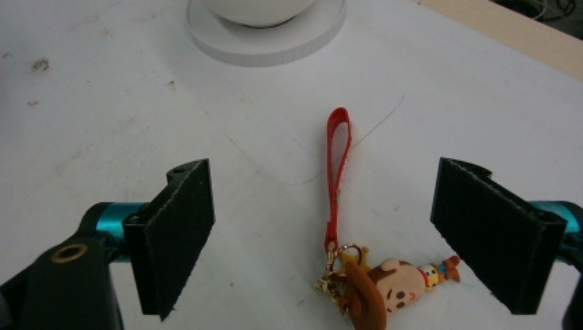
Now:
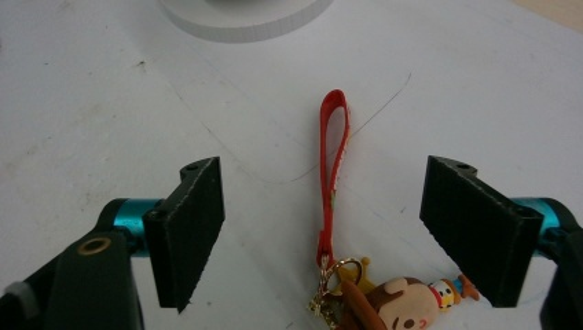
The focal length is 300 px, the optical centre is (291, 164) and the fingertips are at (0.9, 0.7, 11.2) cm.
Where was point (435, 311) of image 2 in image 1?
[422, 287]
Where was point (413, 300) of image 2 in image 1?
[403, 276]
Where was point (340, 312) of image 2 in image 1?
[343, 290]
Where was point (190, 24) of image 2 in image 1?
[214, 50]
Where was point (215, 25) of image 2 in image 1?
[236, 52]
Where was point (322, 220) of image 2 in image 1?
[329, 214]
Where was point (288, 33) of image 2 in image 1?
[298, 60]
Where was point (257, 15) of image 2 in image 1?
[273, 44]
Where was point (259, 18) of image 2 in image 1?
[274, 47]
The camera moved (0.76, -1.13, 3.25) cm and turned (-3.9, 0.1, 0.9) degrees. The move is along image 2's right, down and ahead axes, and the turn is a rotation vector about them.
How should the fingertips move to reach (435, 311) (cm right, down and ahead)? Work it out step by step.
Match in image 1: (422, 287)
Lens distortion: small
With the camera's turn undone = (422, 287) rotated by (3.9, -0.1, -0.9) degrees = (420, 262)
Disparity in y = 262 - 311 = -49 px
Pixels from centre = 262 - 164 = 98 px
Depth = (focal length · move down - pixels from centre · move ahead) / disparity = (300 · (-1.13) - 98 · 3.25) / (-49) = (-339 - 318.5) / (-49) = -657.5 / (-49) = 13.4 cm
Right of the camera = (x - centre x) · depth / focal length = (435 - 291) · 13.4 / 300 = 6.4 cm
Down from the camera = (y - centre y) · depth / focal length = (311 - 164) · 13.4 / 300 = 6.6 cm
Offset = (right, down, depth) - fingertips = (6.4, 6.6, 13.4) - (0.9, 0.7, 11.2) = (5.5, 5.9, 2.2) cm
Between the fingers? no
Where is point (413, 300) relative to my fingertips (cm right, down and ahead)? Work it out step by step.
Match in image 1: (403, 276)
Lens distortion: small
With the camera's turn undone = (403, 276) rotated by (3.9, -0.1, -0.9) degrees = (401, 252)
Disparity in y = 252 - 300 = -48 px
Pixels from centre = 252 - 164 = 88 px
Depth = (focal length · move down - pixels from centre · move ahead) / disparity = (300 · (-1.13) - 88 · 3.25) / (-48) = (-339 - 286) / (-48) = -625 / (-48) = 13.0 cm
Right of the camera = (x - centre x) · depth / focal length = (413 - 291) · 13.0 / 300 = 5.3 cm
Down from the camera = (y - centre y) · depth / focal length = (300 - 164) · 13.0 / 300 = 5.9 cm
Offset = (right, down, depth) - fingertips = (5.3, 5.9, 13.0) - (0.9, 0.7, 11.2) = (4.4, 5.2, 1.8) cm
Between the fingers? no
